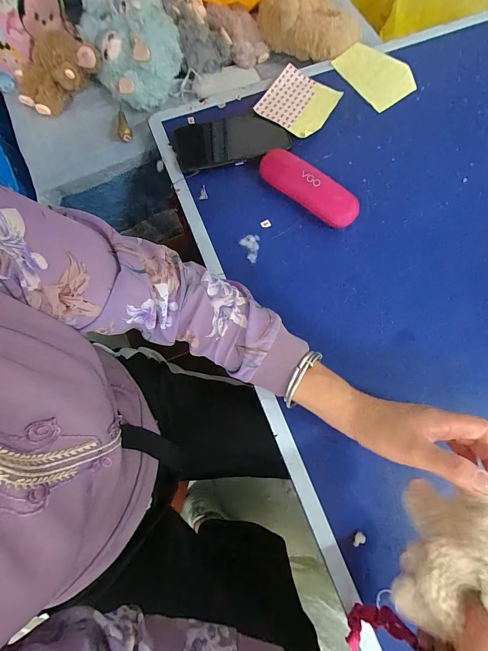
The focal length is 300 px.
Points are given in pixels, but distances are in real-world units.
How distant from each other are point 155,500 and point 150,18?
0.70 metres

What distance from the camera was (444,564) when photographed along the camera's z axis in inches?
8.94

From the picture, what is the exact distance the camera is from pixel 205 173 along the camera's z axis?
433 mm

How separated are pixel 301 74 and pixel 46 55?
1.258 ft

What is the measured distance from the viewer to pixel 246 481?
0.87 metres

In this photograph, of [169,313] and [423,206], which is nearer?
[169,313]

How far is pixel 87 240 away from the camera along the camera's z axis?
9.87 inches

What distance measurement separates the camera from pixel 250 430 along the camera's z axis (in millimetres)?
478

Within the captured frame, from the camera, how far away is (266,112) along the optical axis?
1.487ft

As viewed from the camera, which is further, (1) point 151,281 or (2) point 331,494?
(2) point 331,494

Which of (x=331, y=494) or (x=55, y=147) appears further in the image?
(x=55, y=147)

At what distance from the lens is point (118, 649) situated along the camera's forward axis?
0.861 ft

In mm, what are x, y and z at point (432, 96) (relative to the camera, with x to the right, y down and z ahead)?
(301, -367, 486)

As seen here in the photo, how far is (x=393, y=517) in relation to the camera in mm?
327

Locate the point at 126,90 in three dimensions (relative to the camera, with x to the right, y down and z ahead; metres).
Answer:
(-0.175, -0.349, 0.451)

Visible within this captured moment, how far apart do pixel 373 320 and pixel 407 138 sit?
0.30 m

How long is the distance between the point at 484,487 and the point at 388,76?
0.58m

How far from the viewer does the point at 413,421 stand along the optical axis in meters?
0.28

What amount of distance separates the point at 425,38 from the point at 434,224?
34.6 centimetres

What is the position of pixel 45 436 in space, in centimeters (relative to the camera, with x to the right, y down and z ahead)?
(-15.7, 8.8, 24.1)

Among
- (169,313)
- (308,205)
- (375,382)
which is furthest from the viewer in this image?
(308,205)

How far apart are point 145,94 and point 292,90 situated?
22.6 centimetres

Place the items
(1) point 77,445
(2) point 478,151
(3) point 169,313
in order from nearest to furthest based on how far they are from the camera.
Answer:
1. (1) point 77,445
2. (3) point 169,313
3. (2) point 478,151
